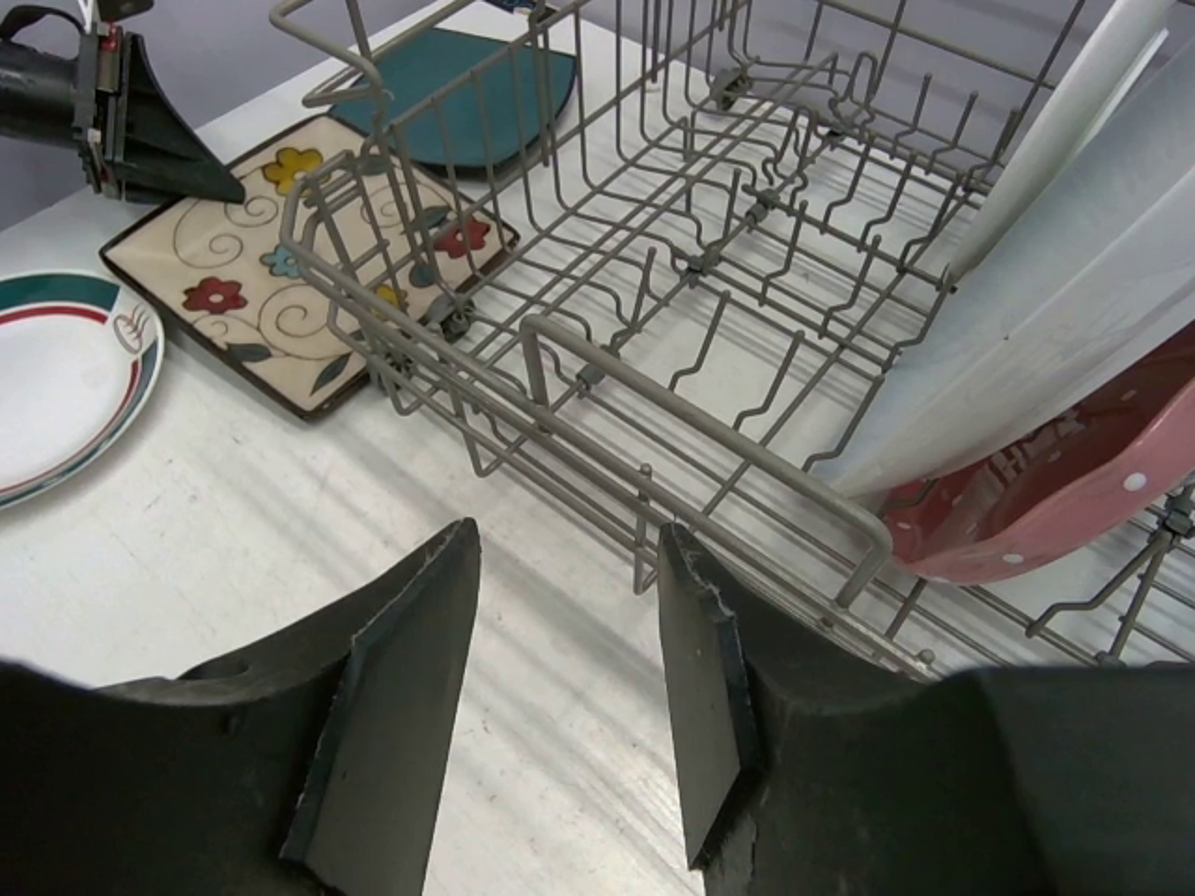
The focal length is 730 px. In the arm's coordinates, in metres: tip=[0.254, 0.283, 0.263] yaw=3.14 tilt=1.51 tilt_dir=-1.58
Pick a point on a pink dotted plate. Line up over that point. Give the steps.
Pink dotted plate: at (1126, 430)
Where the gripper would land: (596, 790)
Gap right in the image ≈ 0.182 m
Gap up in the image ≈ 0.076 m
Image right, in the arm's axes = (cos(yaw), sin(yaw)) = (cos(3.14), sin(3.14)) = (-1.000, 0.002)
Image up, in the arm's axes = (-sin(yaw), cos(yaw)) = (-0.002, -1.000)
Move = gap right × image right + gap up × image up = 0.182 × (-1.000, 0.002) + 0.076 × (-0.002, -1.000) = (-0.182, -0.076) m
Goal = tip + move = (0.254, 0.283) + (-0.182, -0.076) = (0.072, 0.207) m
Length of the move = √((-0.182)² + (-0.076)²) = 0.197 m
Lined up before moving (within 0.02 m)? 0.197 ≥ 0.02, so no
